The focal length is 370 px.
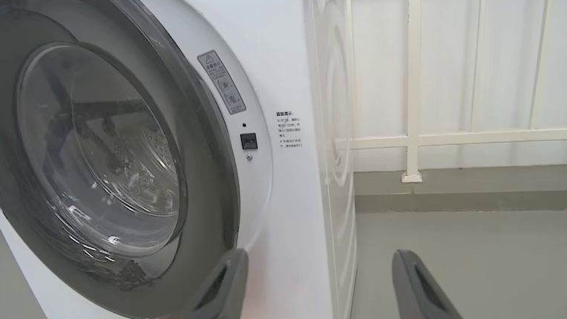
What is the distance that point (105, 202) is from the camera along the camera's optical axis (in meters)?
0.64

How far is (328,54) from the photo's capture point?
0.57m

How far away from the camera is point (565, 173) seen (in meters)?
1.22

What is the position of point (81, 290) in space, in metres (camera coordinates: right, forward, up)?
(-0.335, 0.599, -0.218)

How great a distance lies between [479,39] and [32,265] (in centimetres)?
134.1

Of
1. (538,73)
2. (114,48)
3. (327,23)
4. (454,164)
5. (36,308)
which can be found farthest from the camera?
(454,164)

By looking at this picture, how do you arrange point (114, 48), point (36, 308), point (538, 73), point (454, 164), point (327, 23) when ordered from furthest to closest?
point (454, 164) > point (538, 73) > point (36, 308) > point (327, 23) > point (114, 48)

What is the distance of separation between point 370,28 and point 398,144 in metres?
0.41

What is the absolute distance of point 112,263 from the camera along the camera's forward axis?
58.3 cm

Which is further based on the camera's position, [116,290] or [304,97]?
[116,290]

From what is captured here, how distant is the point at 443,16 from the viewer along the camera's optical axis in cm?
124.0

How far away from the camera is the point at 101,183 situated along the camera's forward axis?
641mm

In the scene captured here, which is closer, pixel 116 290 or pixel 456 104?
pixel 116 290

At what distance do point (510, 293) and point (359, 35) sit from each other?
93.9 cm

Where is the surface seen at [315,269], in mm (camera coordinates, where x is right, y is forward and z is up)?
(45, 523, -162)

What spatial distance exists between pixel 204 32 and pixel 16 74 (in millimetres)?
276

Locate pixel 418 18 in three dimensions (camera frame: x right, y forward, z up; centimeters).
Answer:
(40.3, 112.8, 42.2)

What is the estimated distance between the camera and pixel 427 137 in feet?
4.08

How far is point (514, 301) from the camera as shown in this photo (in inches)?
29.30

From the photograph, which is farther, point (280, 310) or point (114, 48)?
point (280, 310)

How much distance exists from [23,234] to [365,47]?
1.12 m

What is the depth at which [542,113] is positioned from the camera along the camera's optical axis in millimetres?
1238

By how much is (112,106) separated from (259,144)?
0.23 metres
